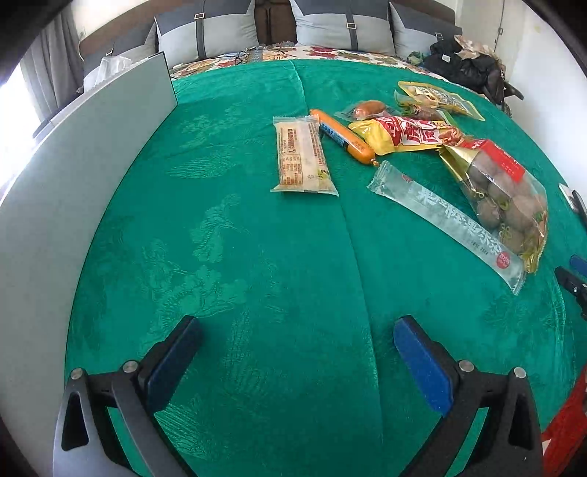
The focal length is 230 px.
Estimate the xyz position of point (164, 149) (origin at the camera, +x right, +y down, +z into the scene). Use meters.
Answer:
(-0.146, -0.114, 0.201)

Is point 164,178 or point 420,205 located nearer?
point 420,205

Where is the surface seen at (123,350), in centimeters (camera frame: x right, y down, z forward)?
(-10.8, 6.2, 10.0)

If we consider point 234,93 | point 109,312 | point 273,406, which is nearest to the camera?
point 273,406

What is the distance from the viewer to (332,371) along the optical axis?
10.1 cm

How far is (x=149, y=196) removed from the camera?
0.537 feet

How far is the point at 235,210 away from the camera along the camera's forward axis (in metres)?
0.152

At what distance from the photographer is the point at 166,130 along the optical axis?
224mm

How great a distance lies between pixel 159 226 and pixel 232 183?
0.065 m

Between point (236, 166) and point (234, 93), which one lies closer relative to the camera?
point (236, 166)

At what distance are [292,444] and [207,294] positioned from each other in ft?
0.309

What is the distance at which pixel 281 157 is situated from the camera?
16.0 cm

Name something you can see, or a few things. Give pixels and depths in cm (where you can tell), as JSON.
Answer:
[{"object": "long clear wrapper", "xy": [447, 219]}, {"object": "orange sausage", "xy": [343, 136], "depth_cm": 17.8}, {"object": "yellow flat pack", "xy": [440, 97], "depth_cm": 24.6}, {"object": "grey board", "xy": [73, 175]}, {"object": "pale cracker packet", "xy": [302, 153], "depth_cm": 16.1}, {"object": "yellow-and-red pouch", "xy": [403, 136], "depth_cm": 18.4}]

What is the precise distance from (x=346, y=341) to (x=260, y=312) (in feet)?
0.156

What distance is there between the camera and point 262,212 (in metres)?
0.150

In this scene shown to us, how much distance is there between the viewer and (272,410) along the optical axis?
90 mm

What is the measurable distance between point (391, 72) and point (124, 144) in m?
0.546

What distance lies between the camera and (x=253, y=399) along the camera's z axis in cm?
9.3
